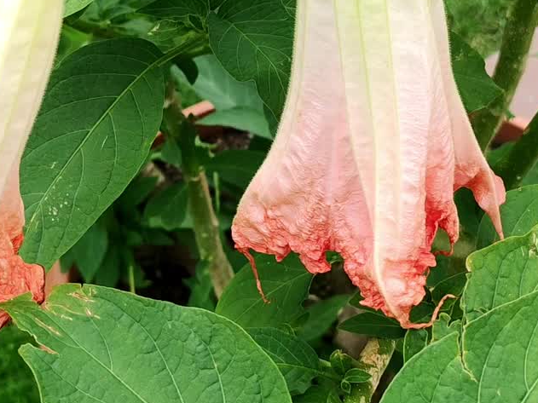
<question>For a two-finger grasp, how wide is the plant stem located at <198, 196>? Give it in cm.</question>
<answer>1.8 cm, roughly.</answer>
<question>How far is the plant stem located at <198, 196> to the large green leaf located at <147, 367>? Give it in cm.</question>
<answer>About 41.4 cm, straight-line.</answer>
